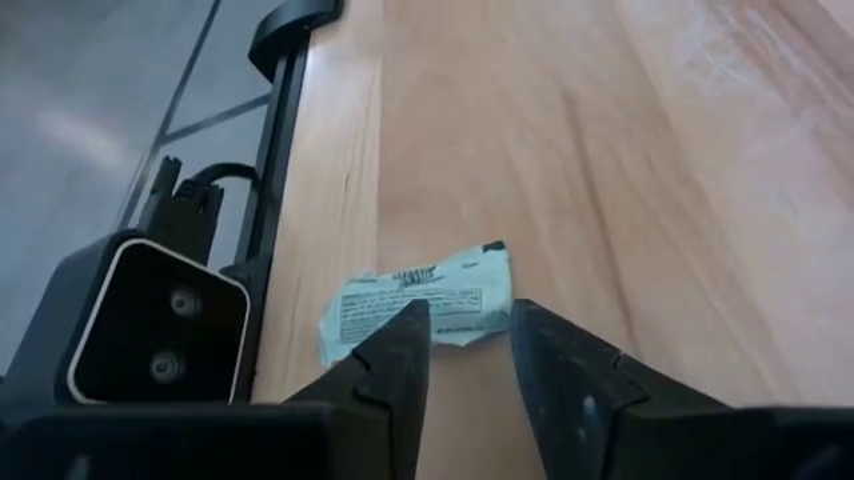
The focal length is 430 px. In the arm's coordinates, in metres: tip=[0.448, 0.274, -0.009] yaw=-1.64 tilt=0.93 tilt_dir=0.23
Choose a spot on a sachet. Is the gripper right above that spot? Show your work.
Sachet: at (461, 296)
Spot straight below the gripper: (470, 315)
Gap right in the image: about 0.001 m
Gap up in the image: about 0.002 m
Image right, in the arm's axes = (cos(yaw), sin(yaw)) = (cos(-1.64), sin(-1.64)) = (-0.069, -0.998)
Image up, in the arm's axes = (-sin(yaw), cos(yaw)) = (0.998, -0.069)
Move = gap right * image right + gap up * image up = 0.001 * (-0.069, -0.998) + 0.002 * (0.998, -0.069) = (0.002, -0.001) m
Goal = tip + move = (0.448, 0.274) + (0.002, -0.001) = (0.450, 0.273) m
Distance to move = sqrt(0.002^2 + (-0.001)^2) = 0.002 m
Lined up (within 0.02 m)? 0.002 < 0.02, so yes
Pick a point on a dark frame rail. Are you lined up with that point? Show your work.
Dark frame rail: at (272, 147)
Spot straight below the gripper: (470, 315)
Gap right in the image: about -0.068 m
Gap up in the image: about 0.069 m
Image right, in the arm's axes = (cos(yaw), sin(yaw)) = (cos(-1.64), sin(-1.64)) = (-0.069, -0.998)
Image up, in the arm's axes = (-sin(yaw), cos(yaw)) = (0.998, -0.069)
Move = gap right * image right + gap up * image up = -0.068 * (-0.069, -0.998) + 0.069 * (0.998, -0.069) = (0.074, 0.063) m
Goal = tip + move = (0.448, 0.274) + (0.074, 0.063) = (0.522, 0.337) m
Distance to move = sqrt(0.074^2 + 0.063^2) = 0.097 m
Lined up (within 0.02 m)? 0.097 >= 0.02, so no
